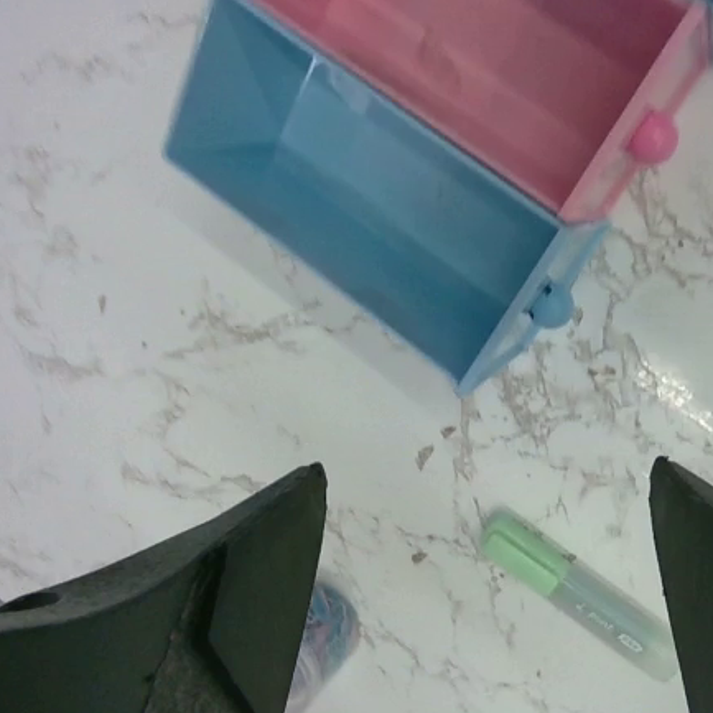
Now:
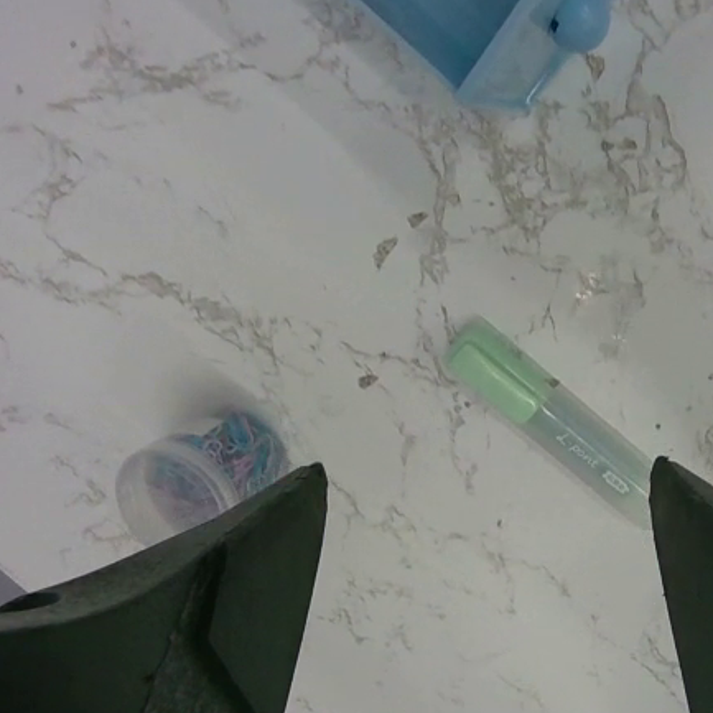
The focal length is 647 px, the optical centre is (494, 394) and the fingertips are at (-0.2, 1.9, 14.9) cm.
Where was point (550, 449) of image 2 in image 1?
[572, 615]
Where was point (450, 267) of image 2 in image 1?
[477, 467]
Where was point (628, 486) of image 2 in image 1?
[641, 646]
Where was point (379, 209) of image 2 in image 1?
[417, 424]
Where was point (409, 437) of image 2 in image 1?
[456, 602]
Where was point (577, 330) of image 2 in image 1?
[585, 515]
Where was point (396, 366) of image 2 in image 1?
[441, 545]
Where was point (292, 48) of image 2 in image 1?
[341, 309]
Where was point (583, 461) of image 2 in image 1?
[601, 626]
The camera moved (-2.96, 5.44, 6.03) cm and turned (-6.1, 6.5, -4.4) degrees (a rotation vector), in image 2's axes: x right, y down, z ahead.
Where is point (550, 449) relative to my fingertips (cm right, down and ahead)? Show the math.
In image 1: (572, 615)
Lens distortion: small
With the camera's turn undone = (572, 615) rotated by (6.1, -6.5, 4.4) degrees = (483, 542)
Shift in y = 542 − 449 = 93 px
Pixels from centre = 542 − 394 = 148 px
Depth = (focal length × move down − pixels from centre × move ahead) / shift = (647 × 5.44 − 148 × 6.03) / 93 = (3519.68 − 892.44) / 93 = 2627.24 / 93 = 28.2 cm
Right of the camera = (x − centre x) × depth / focal length = (550 − 494) × 28.2 / 647 = 2.4 cm
Down from the camera = (y − centre y) × depth / focal length = (449 − 394) × 28.2 / 647 = 2.4 cm
Offset = (right, down, depth) − fingertips = (2.4, 2.4, 28.2) − (-0.2, 1.9, 14.9) = (2.6, 0.5, 13.3) cm
Would the fingertips close on that exact spot? no
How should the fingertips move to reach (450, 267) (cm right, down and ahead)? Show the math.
In image 1: (477, 467)
Lens distortion: small
With the camera's turn undone = (477, 467) rotated by (6.1, -6.5, 4.4) degrees = (400, 394)
Shift in y = 394 − 267 = 127 px
Pixels from centre = 394 − 394 = 0 px
Depth = (focal length × move down − pixels from centre × move ahead) / shift = (647 × 5.44 − 0 × 6.03) / 127 = (3519.68 − 0) / 127 = 3519.68 / 127 = 27.7 cm
Right of the camera = (x − centre x) × depth / focal length = (450 − 494) × 27.7 / 647 = -1.9 cm
Down from the camera = (y − centre y) × depth / focal length = (267 − 394) × 27.7 / 647 = -5.4 cm
Offset = (right, down, depth) − fingertips = (-1.9, -5.4, 27.7) − (-0.2, 1.9, 14.9) = (-1.7, -7.3, 12.8) cm
Would the fingertips close on that exact spot? no
